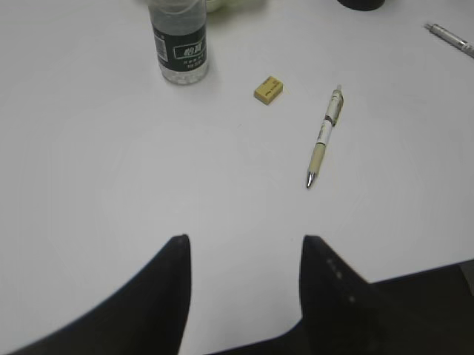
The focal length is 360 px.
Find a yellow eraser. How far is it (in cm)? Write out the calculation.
Pixel: (268, 89)
Endpoints: (259, 100), (279, 80)
Size in the image = √((279 − 259)² + (100 − 80)²) = 28 px
True size ≈ 3.5 cm
Depth = focal length × true size / size in the image = 360 × 3.5 / 28 = 45.0 cm
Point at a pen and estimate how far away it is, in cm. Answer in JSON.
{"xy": [325, 136], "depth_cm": 40.3}
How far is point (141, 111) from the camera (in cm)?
42.2
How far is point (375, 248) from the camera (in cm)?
35.0
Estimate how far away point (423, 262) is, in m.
0.345
